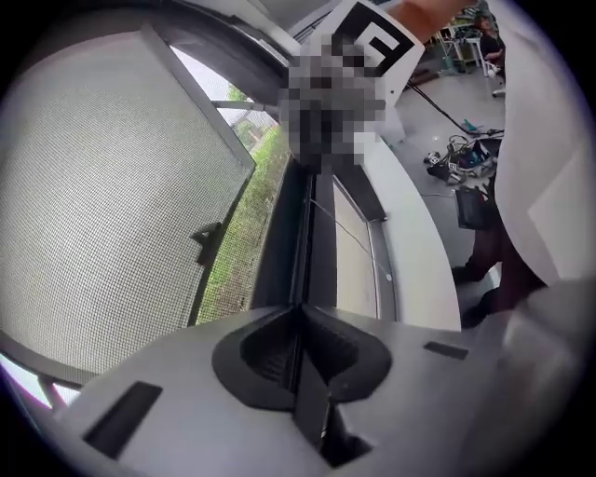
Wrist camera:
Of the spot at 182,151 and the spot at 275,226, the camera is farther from the spot at 182,151.
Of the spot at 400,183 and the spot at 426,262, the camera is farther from the spot at 400,183.
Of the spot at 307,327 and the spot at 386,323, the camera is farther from the spot at 307,327.
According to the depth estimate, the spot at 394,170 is 0.902m from the camera.
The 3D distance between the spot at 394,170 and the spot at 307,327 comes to 1.241m.
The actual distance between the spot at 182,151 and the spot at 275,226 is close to 0.425m.
